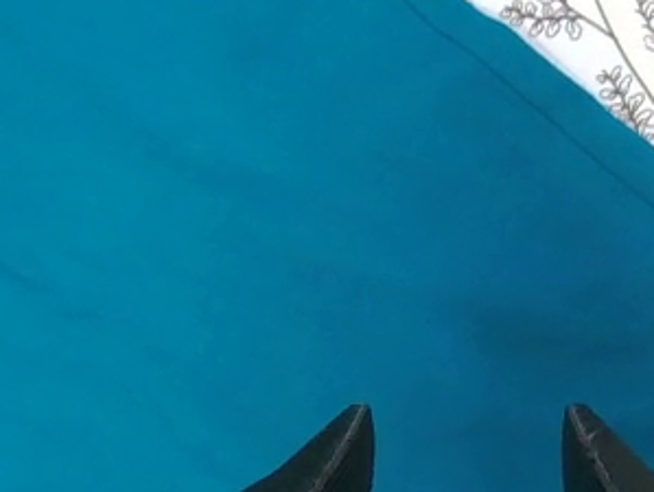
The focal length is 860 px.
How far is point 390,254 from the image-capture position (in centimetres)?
19.7

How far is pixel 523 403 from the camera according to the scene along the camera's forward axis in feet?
0.623

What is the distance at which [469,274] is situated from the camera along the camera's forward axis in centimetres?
19.3

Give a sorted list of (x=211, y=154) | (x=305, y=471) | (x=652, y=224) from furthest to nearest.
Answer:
(x=211, y=154), (x=652, y=224), (x=305, y=471)

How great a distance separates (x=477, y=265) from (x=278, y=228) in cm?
4.7

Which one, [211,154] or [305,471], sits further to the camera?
[211,154]

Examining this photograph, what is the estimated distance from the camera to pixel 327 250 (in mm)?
201

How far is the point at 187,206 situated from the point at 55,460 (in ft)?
0.231

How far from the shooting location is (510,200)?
190 millimetres

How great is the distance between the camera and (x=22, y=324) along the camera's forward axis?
219mm

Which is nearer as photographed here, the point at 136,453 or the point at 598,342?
the point at 598,342

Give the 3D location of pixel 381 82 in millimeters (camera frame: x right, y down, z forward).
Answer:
(13, -37, 198)

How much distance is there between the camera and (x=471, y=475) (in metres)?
0.193

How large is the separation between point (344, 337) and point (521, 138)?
61mm

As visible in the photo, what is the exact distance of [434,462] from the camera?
0.195 m

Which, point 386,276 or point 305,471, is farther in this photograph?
point 386,276

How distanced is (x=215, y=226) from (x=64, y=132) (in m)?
0.042

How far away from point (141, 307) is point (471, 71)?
0.310ft

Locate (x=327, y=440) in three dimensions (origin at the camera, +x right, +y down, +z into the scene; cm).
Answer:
(0.0, 2.8, 12.5)

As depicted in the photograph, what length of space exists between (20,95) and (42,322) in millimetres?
54

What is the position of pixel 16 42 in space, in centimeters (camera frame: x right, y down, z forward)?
(-7.1, -4.7, 22.0)

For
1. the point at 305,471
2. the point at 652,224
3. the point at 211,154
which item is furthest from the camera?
the point at 211,154

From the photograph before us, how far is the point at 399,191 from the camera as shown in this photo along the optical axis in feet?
0.646
